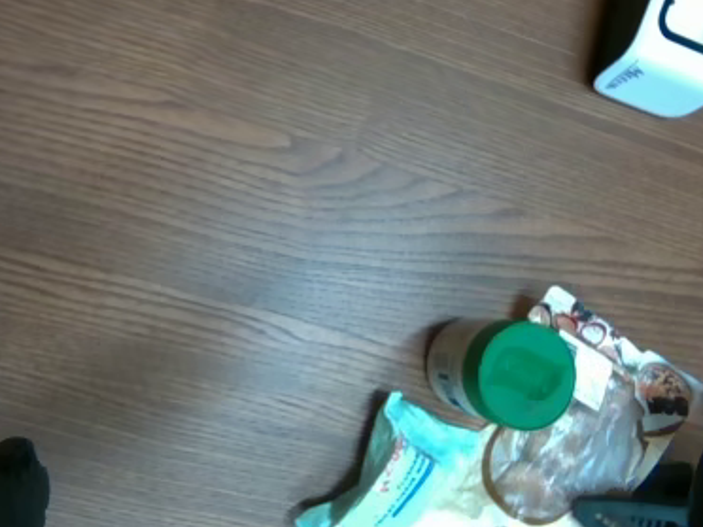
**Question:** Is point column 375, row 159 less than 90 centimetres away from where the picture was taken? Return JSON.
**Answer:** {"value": true}

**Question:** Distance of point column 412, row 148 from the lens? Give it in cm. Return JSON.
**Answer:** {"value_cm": 45.2}

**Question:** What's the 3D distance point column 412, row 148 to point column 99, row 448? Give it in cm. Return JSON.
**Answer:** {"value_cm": 29.5}

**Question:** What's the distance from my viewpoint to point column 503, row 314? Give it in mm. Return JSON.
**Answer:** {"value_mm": 461}

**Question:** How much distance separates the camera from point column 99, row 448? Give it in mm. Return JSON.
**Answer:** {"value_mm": 385}

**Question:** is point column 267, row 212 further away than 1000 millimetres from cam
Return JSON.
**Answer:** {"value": false}

